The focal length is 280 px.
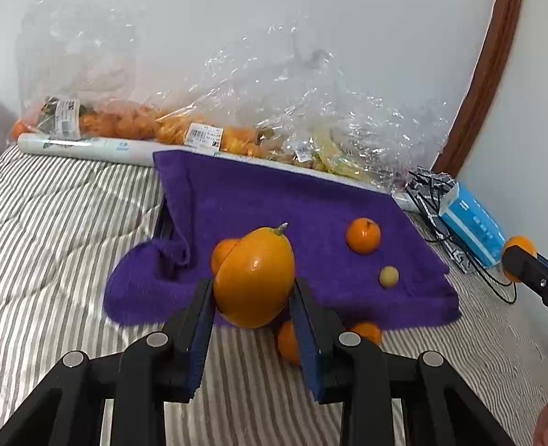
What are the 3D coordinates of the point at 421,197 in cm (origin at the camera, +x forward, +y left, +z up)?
(47.6, -27.6, 4.4)

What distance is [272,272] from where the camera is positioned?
10.4 cm

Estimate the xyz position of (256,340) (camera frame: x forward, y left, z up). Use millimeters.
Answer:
(218, 13, -97)

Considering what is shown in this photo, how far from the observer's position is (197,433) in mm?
145

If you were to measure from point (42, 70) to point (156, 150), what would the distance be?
0.608 feet

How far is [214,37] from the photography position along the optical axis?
0.384 metres

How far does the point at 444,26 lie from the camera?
440mm

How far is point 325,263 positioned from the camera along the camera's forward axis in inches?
12.20

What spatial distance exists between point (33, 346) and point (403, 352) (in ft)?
1.086

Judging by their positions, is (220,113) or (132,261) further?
(220,113)

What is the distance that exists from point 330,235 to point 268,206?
3.37 inches

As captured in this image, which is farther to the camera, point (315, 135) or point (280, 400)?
point (315, 135)

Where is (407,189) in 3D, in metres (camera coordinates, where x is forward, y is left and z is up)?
(0.464, -0.238, 0.056)

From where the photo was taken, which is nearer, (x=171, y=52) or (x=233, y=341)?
(x=233, y=341)

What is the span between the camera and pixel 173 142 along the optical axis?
40.0 centimetres

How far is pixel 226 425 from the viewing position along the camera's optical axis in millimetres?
157

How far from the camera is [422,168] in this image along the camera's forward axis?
685mm

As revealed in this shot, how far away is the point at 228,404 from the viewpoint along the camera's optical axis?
0.170 metres

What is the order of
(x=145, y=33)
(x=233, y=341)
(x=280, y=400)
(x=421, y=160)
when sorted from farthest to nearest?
(x=421, y=160) > (x=145, y=33) > (x=233, y=341) > (x=280, y=400)

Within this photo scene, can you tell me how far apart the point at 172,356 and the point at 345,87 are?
551mm

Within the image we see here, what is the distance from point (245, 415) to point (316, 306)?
5.21 inches

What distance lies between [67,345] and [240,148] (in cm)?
33.8

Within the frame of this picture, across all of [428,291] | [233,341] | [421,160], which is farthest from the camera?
[421,160]
